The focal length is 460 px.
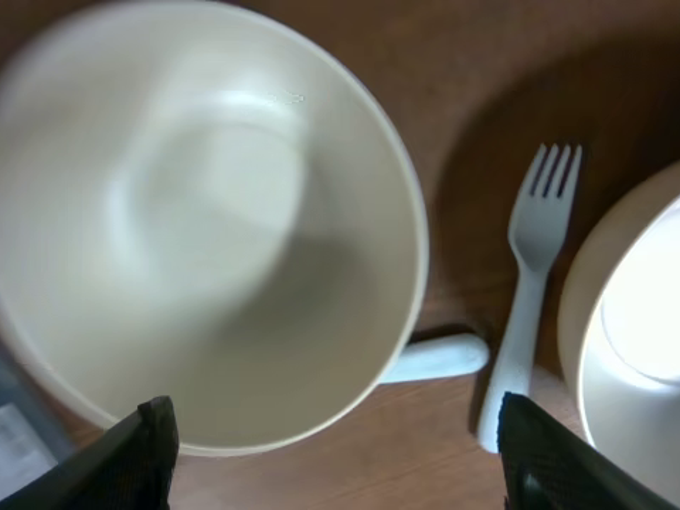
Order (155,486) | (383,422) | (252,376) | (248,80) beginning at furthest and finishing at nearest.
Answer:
(383,422) > (252,376) > (248,80) > (155,486)

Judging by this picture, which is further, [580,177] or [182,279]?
[182,279]

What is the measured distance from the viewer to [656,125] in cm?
20.9

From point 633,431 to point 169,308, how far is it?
0.25 metres

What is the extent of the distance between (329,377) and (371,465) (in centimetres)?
9.1

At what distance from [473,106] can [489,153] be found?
0.89 inches

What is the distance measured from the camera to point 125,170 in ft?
0.73

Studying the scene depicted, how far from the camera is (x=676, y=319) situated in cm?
23.0

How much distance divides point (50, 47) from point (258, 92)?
83mm

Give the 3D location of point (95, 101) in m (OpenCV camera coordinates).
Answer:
(-0.100, -0.063, 0.184)

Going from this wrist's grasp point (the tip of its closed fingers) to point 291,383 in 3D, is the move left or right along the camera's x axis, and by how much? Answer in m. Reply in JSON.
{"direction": "left", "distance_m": 0.020}

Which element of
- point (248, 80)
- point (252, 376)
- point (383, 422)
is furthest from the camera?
point (383, 422)

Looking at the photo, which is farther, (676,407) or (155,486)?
(676,407)

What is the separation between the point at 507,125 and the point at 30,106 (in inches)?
7.85

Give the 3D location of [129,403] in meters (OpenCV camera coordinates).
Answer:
(-0.093, 0.066, 0.200)

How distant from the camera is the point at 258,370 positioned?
230 millimetres

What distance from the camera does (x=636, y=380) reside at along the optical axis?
0.24 m

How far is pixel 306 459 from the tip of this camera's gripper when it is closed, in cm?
19.1

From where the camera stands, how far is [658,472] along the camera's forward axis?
0.769 ft

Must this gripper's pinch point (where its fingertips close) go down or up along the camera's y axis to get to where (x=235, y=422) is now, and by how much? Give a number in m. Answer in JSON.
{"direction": "down", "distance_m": 0.040}

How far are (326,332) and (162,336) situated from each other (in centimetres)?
8.6

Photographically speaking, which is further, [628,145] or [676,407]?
[676,407]

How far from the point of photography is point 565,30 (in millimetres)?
203

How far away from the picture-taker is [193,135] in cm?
22.3

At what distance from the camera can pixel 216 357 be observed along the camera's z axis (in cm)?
24.1

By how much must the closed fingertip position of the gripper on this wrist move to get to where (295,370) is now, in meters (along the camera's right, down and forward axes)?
(-0.019, 0.021, 0.127)

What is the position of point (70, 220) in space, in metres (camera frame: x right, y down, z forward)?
(-0.120, -0.015, 0.200)
